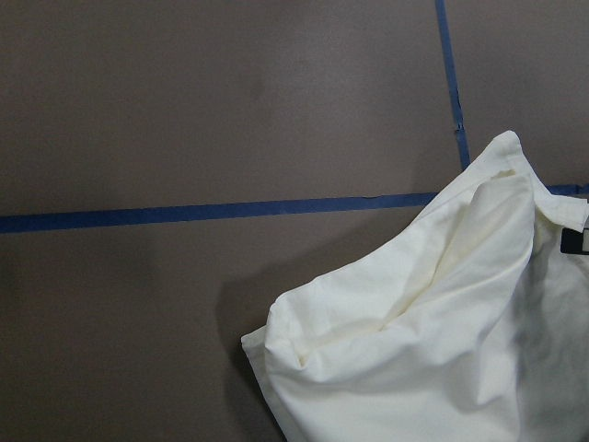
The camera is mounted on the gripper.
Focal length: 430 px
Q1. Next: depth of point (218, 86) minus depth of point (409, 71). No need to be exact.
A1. around -5 centimetres

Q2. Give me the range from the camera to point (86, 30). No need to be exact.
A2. around 28 centimetres

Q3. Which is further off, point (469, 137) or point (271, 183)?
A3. point (469, 137)

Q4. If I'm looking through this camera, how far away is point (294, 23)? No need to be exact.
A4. around 33 centimetres

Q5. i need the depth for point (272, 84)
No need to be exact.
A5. around 31 centimetres

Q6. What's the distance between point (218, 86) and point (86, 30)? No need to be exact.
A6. around 9 centimetres

